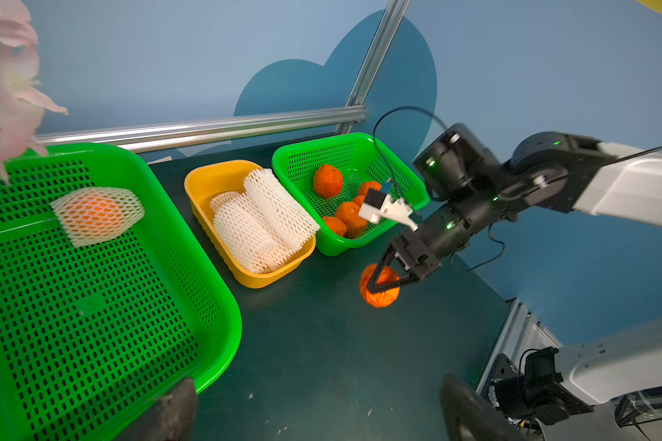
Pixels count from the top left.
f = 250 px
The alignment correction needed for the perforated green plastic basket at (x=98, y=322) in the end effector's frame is 0.289 meters left and 0.154 meters down.
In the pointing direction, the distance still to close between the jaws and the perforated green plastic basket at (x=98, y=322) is 0.177 meters.
